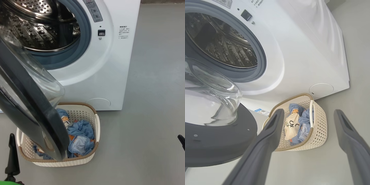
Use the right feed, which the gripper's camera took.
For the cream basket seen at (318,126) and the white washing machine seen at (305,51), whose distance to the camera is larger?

The cream basket is more distant.

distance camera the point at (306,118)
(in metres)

0.539 m or so.

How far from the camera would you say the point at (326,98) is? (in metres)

The depth is 0.611 m.

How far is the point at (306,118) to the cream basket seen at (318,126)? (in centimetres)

My estimate is 8.7 cm.

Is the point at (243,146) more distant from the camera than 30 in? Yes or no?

No

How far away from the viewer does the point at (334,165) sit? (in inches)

Looks like 16.7 in.

